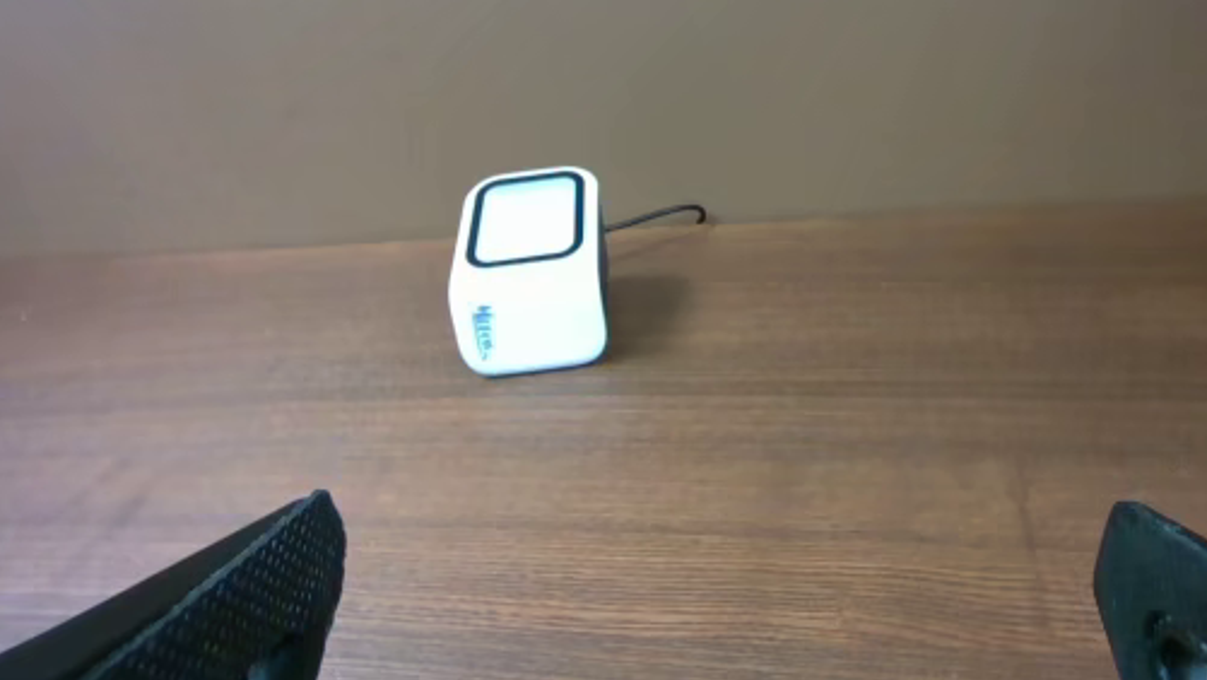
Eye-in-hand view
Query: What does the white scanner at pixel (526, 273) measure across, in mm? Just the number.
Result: 91
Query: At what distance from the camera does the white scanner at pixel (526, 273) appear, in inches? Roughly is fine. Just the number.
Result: 18
